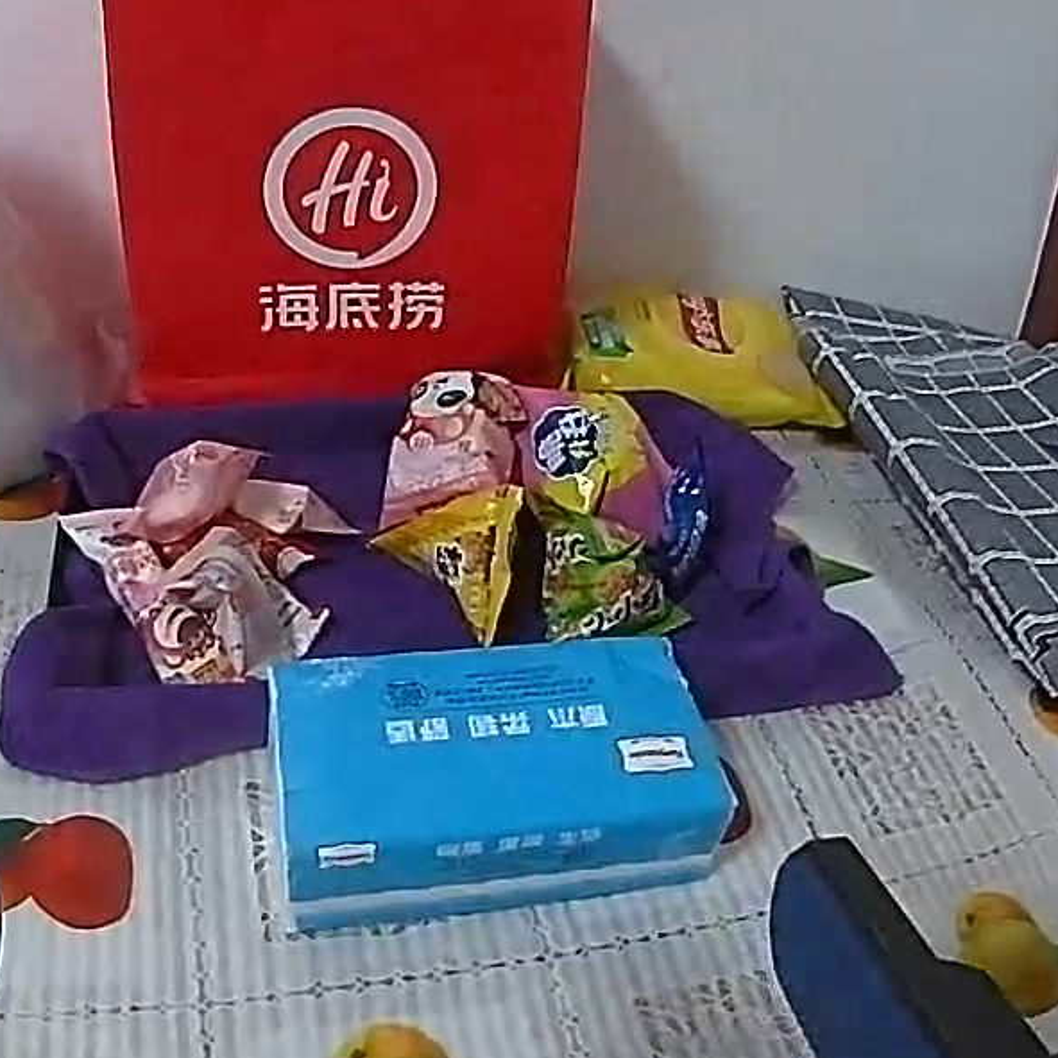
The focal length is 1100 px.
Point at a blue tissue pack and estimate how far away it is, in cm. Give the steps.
Location: (439, 783)
Endpoints: (279, 798), (720, 765)
Size in pixels = √((720 - 279)² + (798 - 765)²) = 442 px
Physical size ≈ 15.3 cm
Depth = focal length × physical size / size in pixels = 1100 × 15.3 / 442 = 38.1 cm
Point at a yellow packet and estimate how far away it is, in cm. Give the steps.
Location: (459, 541)
Endpoints: (440, 581), (519, 496)
Size in pixels = √((519 - 440)² + (581 - 496)²) = 116 px
Physical size ≈ 5.1 cm
Depth = focal length × physical size / size in pixels = 1100 × 5.1 / 116 = 48.4 cm
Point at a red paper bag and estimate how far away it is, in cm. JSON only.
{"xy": [349, 120], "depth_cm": 49.5}
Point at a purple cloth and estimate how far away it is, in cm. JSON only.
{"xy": [81, 702], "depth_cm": 41.4}
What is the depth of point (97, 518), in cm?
50.6
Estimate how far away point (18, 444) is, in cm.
55.7
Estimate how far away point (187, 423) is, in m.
0.574
